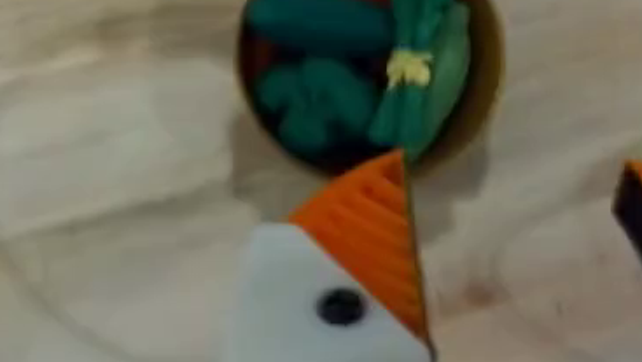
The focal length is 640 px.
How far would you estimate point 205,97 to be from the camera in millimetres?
407

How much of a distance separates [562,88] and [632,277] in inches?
5.74

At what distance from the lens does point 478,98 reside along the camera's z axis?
1.129 ft

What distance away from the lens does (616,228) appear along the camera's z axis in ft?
1.448

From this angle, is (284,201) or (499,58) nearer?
(499,58)

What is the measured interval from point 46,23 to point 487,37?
26.3 cm

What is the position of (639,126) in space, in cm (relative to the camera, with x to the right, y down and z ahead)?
(22.6, -3.8, 43.6)

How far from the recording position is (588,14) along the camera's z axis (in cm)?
42.6

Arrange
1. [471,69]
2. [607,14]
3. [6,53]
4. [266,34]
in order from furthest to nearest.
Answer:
[607,14], [6,53], [471,69], [266,34]

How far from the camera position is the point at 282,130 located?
33.8 centimetres

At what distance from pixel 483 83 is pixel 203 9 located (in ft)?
0.597

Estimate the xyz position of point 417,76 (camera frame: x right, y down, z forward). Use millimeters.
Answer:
(49, -54, 320)

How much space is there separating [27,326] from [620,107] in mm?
416

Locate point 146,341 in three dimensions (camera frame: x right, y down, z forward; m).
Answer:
(-0.110, 0.102, 0.419)

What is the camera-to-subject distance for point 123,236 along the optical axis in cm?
41.1

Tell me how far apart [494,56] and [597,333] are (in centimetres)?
23.6

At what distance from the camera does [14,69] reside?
0.396m

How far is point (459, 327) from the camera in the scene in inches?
17.21

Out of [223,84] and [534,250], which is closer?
[223,84]

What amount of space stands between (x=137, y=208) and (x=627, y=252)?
33.7cm

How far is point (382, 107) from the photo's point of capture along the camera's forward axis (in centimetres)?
32.8

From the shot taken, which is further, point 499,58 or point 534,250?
point 534,250

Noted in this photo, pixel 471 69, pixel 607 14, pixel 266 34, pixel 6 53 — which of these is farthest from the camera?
pixel 607 14
